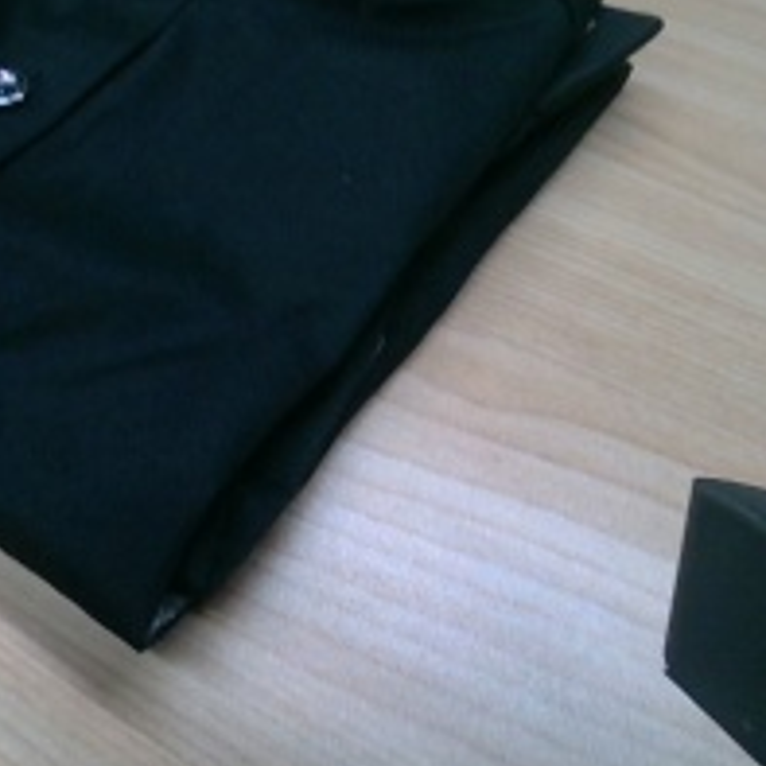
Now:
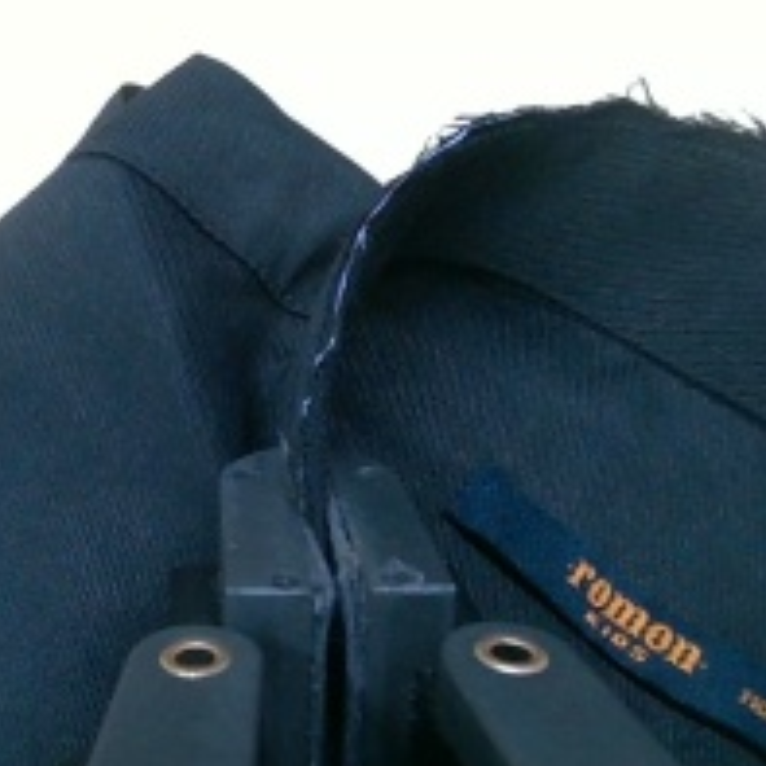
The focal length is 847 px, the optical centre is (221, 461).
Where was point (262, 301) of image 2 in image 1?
out of view
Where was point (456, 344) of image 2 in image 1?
out of view
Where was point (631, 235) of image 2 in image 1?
out of view
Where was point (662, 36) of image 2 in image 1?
out of view
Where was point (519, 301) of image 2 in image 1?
out of view
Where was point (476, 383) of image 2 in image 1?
out of view
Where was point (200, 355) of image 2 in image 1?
out of view
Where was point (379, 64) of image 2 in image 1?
out of view
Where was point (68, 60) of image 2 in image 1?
out of view
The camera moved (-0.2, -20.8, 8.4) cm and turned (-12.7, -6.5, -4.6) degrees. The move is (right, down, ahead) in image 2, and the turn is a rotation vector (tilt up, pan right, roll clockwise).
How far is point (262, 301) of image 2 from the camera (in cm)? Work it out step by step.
Match in image 1: out of view, so can't triangulate
Depth ≈ 10.6 cm
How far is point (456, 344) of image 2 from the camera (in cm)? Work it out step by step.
Match in image 1: out of view, so can't triangulate
Depth ≈ 10.9 cm
